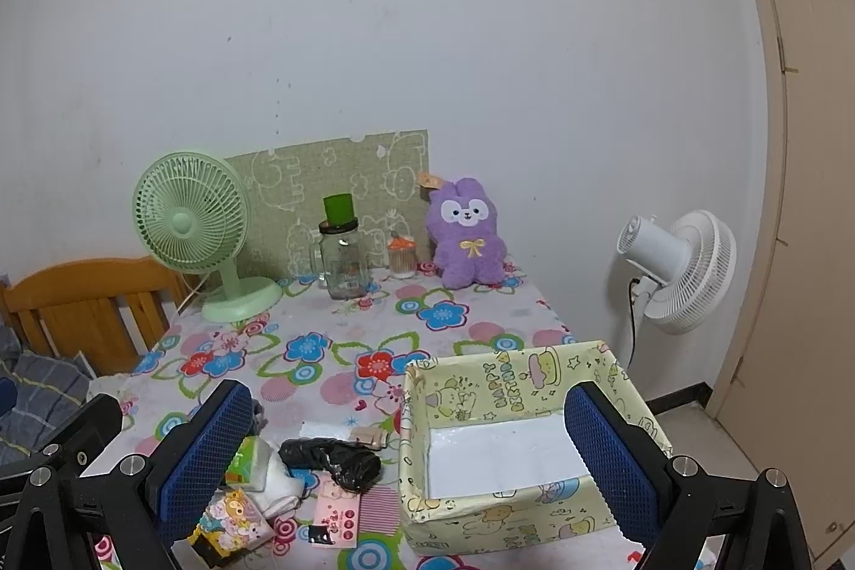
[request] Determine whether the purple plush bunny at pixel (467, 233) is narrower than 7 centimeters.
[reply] nope
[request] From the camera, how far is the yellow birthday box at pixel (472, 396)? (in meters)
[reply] approx. 0.346 meters
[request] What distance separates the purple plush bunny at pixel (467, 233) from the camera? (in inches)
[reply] approx. 26.6 inches
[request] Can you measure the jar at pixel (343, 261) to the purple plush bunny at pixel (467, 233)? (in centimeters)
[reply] approx. 22.7 centimeters
